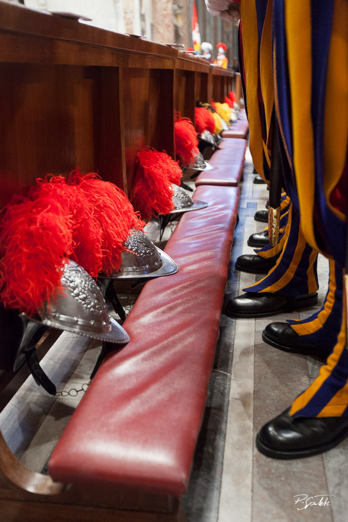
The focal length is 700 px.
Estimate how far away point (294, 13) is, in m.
1.450
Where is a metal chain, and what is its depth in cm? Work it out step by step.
Location: (73, 391)
Endpoints: (55, 396), (90, 383)
Apparent size = √((90 - 55)² + (396 - 383)²) = 37 px
Real size ≈ 10.0 cm
Distance from the camera = focal length × real size / apparent size = 700 × 10.0 / 37 = 189.2 cm
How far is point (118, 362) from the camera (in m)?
1.606
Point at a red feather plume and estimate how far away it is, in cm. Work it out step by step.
Location: (108, 215)
Endpoints: (93, 173), (121, 265)
Apparent size = √((121 - 93)² + (265 - 173)²) = 96 px
Real size ≈ 26.2 cm
Distance from the camera = focal length × real size / apparent size = 700 × 26.2 / 96 = 191.0 cm
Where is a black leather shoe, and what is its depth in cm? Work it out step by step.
Location: (266, 304)
Endpoints: (225, 308), (317, 300)
Apparent size = √((317 - 225)² + (308 - 300)²) = 92 px
Real size ≈ 28.9 cm
Distance from the camera = focal length × real size / apparent size = 700 × 28.9 / 92 = 219.9 cm
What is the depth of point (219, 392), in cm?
184.8
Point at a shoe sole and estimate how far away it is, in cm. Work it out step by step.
Location: (277, 312)
Endpoints: (224, 314), (317, 301)
Apparent size = √((317 - 224)² + (314 - 301)²) = 94 px
Real size ≈ 30.0 cm
Distance from the camera = focal length × real size / apparent size = 700 × 30.0 / 94 = 223.4 cm
